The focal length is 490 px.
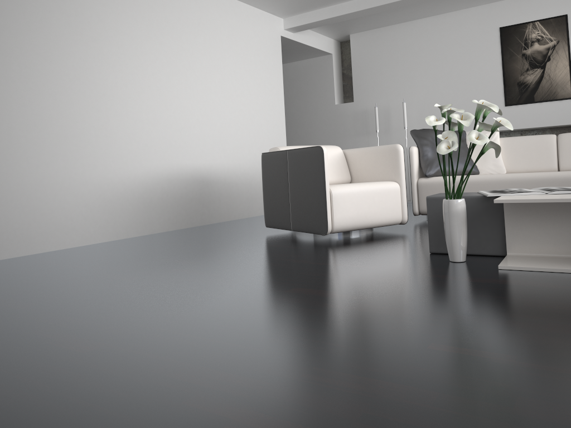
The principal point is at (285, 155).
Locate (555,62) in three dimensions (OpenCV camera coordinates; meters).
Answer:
(3.21, -1.10, 5.84)

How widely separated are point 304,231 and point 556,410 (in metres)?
2.61

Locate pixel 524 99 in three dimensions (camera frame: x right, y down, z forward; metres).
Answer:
(2.94, -0.68, 6.02)

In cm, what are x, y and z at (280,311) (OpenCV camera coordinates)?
(-2, 55, 173)

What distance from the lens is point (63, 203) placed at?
3730 millimetres

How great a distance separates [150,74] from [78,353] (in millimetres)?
3425

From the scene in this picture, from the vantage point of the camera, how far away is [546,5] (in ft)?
19.4

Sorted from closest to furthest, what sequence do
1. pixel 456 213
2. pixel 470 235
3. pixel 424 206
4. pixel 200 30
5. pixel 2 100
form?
pixel 456 213 < pixel 470 235 < pixel 2 100 < pixel 424 206 < pixel 200 30

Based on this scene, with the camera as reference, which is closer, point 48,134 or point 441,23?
point 48,134

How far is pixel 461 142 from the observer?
446cm

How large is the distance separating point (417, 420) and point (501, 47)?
19.9ft

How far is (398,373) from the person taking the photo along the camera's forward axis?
1161 millimetres

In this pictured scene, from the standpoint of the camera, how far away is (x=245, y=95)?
5669 mm

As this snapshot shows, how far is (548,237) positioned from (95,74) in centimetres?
345

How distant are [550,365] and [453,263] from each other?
49.2 inches

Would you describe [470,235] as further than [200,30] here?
No

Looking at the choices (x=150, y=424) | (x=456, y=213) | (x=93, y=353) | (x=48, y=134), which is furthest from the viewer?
(x=48, y=134)

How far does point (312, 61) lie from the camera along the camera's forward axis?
7723mm

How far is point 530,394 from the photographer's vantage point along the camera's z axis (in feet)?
3.36

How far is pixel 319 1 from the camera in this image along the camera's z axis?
584 centimetres

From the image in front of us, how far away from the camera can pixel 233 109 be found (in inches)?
216

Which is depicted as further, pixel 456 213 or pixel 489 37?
pixel 489 37

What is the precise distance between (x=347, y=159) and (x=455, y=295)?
2433 millimetres
